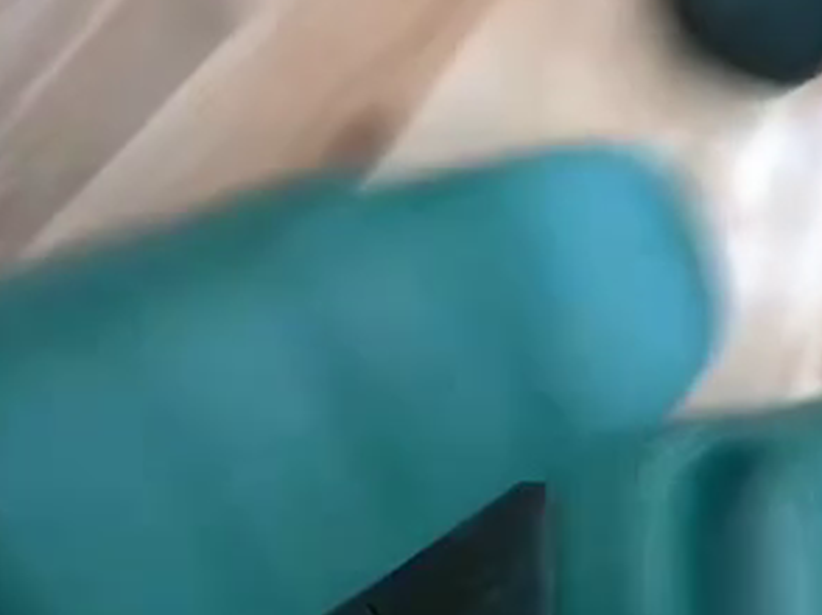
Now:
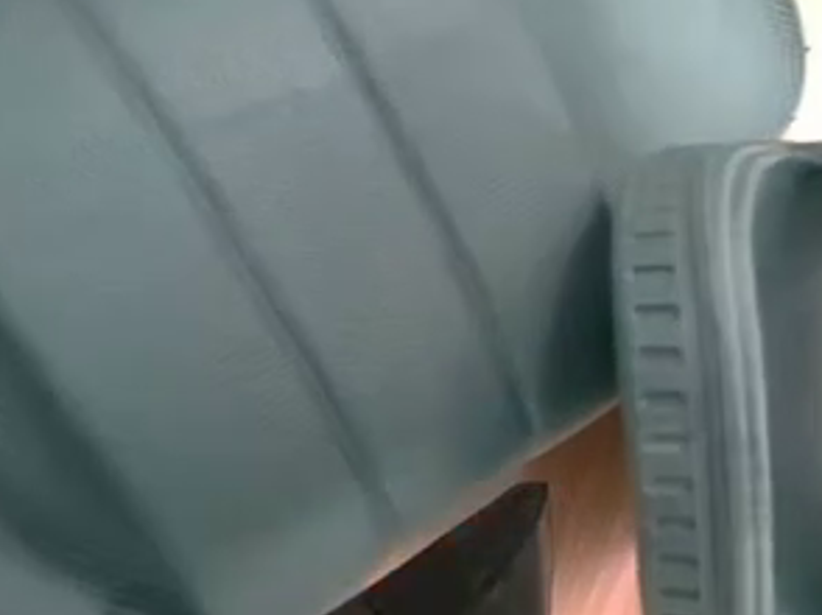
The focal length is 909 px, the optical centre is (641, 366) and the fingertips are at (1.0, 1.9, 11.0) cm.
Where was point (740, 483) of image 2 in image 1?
out of view
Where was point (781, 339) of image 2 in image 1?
[701, 600]
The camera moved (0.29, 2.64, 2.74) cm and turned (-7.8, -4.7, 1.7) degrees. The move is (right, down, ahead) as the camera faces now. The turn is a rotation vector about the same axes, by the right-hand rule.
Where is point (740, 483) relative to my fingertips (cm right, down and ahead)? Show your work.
Match in image 1: out of view, so can't triangulate
Depth ≈ 12.2 cm
Right of the camera = (x - centre x) · depth / focal length = (740 - 641) · 12.2 / 909 = 1.3 cm
Down from the camera = (y - centre y) · depth / focal length = (483 - 366) · 12.2 / 909 = 1.6 cm
From the fingertips = (right, down, depth) - fingertips = (1.3, 1.6, 12.2) - (1.0, 1.9, 11.0) = (0.3, -0.3, 1.2) cm
Between the fingers? maybe
